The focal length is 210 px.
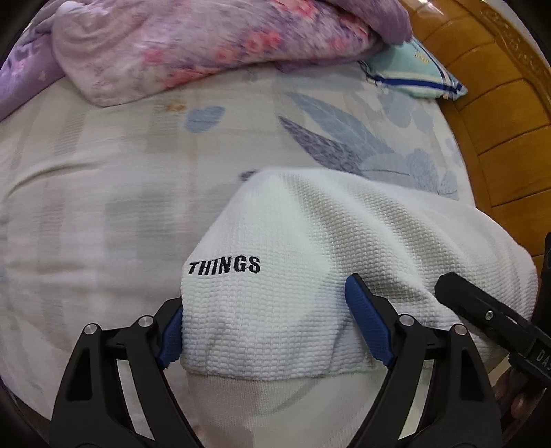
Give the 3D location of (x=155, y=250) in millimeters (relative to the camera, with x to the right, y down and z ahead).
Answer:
(-189, 43, 291)

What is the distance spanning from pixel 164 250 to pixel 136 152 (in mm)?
190

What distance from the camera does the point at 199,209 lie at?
32.3cm

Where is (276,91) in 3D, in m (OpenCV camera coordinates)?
(0.001, -0.293, 0.410)

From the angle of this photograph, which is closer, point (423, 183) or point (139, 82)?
point (139, 82)

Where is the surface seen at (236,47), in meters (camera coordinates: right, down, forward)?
(-0.082, -0.365, 0.325)

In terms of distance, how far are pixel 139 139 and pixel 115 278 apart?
25.3 cm

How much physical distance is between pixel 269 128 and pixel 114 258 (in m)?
0.368

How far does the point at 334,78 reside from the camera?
1.505 feet

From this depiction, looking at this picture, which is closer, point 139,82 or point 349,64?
point 139,82

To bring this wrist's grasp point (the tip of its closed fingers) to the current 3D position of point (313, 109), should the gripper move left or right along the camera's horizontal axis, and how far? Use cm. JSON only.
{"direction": "right", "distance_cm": 8.4}

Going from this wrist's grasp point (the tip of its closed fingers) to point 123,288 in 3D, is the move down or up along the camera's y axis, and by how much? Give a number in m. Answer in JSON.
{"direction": "down", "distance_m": 0.071}

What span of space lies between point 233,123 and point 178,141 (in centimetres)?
11.1

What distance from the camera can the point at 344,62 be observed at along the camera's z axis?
466mm

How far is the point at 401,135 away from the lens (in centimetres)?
46.5

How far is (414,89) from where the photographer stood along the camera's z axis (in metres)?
0.482

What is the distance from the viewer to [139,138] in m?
0.317

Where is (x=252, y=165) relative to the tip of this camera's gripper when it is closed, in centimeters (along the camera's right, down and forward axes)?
(-4.0, -13.4, 23.1)

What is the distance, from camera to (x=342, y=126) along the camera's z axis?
429 millimetres

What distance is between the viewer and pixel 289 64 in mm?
423

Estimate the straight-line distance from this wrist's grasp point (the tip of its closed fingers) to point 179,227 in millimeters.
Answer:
235

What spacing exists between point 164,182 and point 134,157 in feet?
0.281

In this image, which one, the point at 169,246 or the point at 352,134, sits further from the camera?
the point at 352,134

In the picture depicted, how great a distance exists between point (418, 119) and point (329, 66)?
322 millimetres

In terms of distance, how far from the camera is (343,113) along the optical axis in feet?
1.439
